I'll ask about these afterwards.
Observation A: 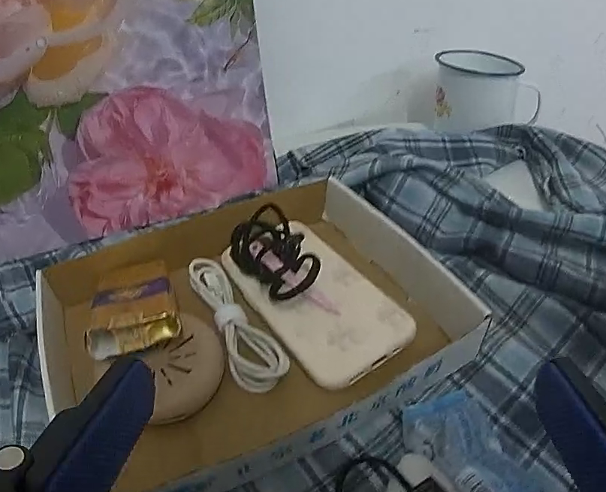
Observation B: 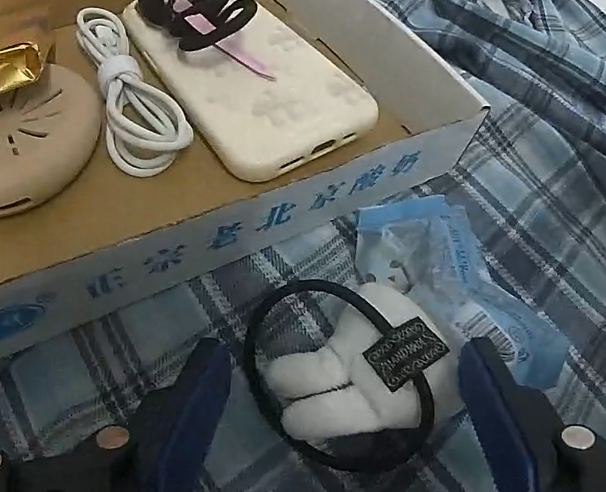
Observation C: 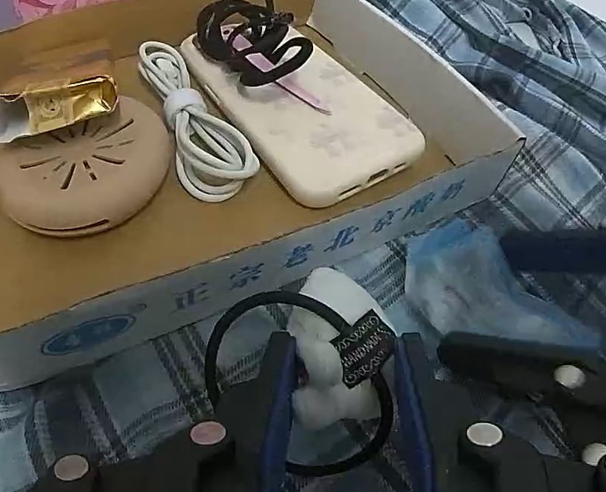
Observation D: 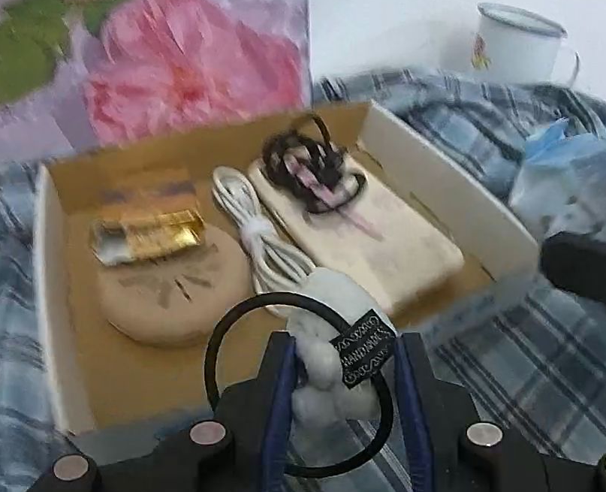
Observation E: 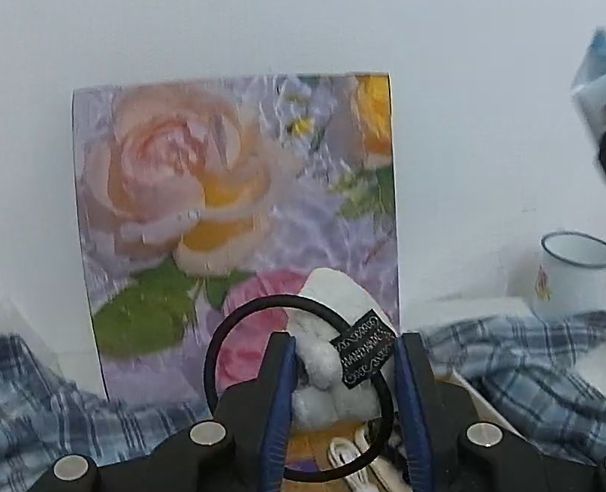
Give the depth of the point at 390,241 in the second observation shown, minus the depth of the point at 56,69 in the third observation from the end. -1.1 inches
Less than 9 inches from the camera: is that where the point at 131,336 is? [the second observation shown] yes
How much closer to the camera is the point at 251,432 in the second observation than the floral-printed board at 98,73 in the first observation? 8.4 inches
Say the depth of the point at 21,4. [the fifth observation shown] 13.4 inches
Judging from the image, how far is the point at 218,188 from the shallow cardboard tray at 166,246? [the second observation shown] 2.2 inches
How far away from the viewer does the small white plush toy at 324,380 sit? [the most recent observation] 4.8 inches
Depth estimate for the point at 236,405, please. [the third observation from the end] 3.7 inches
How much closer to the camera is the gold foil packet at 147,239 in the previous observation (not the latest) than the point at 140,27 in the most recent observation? 6.7 inches
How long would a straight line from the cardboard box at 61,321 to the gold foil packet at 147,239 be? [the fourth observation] 2.3 inches
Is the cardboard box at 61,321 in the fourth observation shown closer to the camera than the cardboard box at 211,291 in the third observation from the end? no
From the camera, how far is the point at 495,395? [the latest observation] 15.2 inches
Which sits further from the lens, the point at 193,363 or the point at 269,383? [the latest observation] the point at 193,363
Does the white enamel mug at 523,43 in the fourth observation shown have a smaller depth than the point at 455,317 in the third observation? no
